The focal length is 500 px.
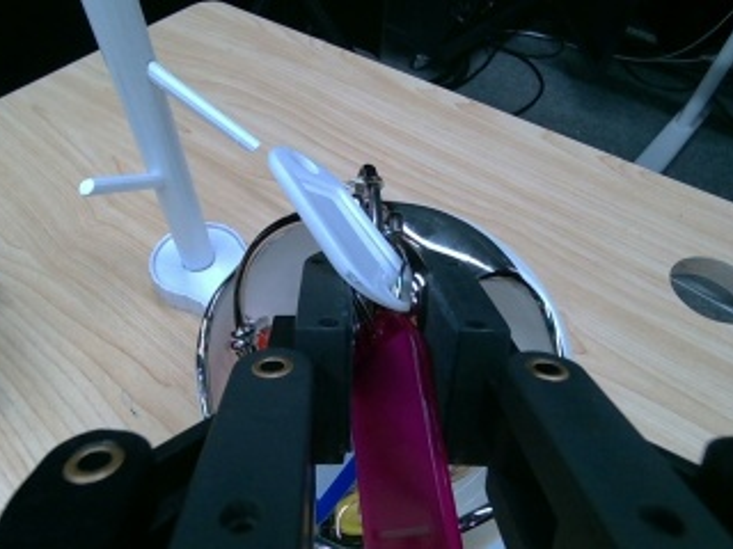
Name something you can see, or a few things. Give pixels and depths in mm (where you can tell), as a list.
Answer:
- stand (156,147): 223 mm
- magenta tag (404,440): 83 mm
- white tag (337,229)

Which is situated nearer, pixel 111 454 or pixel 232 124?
pixel 111 454

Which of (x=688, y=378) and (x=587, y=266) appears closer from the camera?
(x=688, y=378)

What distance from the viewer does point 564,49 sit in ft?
5.717

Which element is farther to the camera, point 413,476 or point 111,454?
point 413,476

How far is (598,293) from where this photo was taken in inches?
11.88

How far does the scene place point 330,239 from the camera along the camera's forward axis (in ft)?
0.310

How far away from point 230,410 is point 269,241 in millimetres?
142

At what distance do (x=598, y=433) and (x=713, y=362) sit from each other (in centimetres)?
26.8

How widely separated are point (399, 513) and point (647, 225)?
325mm

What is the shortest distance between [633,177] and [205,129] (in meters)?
0.327

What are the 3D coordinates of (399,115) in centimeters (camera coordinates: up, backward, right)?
(13.0, -40.8, 2.6)

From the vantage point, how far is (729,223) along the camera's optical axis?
0.340 metres

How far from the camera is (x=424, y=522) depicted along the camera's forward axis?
74 mm

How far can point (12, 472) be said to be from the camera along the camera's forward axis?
23.0cm

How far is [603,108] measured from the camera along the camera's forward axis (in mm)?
1540

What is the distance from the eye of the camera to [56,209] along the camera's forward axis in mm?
338

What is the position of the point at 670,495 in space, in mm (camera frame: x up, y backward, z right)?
(-22, -51, 30)
